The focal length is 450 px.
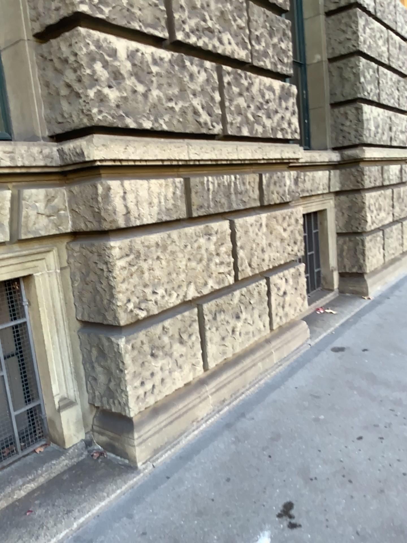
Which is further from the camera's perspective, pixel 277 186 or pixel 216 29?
pixel 277 186

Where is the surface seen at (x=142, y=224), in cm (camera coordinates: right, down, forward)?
(-35, -23, 257)

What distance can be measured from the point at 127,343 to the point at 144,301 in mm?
254

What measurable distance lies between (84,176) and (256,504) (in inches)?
72.8

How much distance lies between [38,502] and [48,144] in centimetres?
179

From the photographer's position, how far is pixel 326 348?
4047 mm

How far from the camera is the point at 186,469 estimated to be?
2457 mm

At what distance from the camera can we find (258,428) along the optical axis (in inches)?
111

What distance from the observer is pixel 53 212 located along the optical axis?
2334 mm

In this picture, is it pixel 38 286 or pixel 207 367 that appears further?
pixel 207 367

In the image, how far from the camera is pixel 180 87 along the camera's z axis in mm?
2668

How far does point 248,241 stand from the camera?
3291 millimetres

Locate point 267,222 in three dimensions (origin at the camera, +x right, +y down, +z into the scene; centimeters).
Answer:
(51, -34, 352)

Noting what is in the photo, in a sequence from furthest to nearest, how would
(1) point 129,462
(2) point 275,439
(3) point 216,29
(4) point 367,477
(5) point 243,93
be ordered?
(5) point 243,93 → (3) point 216,29 → (2) point 275,439 → (1) point 129,462 → (4) point 367,477

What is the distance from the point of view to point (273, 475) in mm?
2354

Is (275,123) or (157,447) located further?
(275,123)

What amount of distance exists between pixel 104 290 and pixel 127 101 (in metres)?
1.01

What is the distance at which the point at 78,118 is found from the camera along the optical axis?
7.36 ft

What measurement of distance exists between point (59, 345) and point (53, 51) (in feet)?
5.07

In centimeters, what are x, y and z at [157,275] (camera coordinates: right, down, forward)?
(-26, 6, 256)

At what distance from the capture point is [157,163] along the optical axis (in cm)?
255

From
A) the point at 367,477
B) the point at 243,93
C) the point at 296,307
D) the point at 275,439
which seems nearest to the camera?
the point at 367,477

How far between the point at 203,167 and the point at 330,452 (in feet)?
6.11
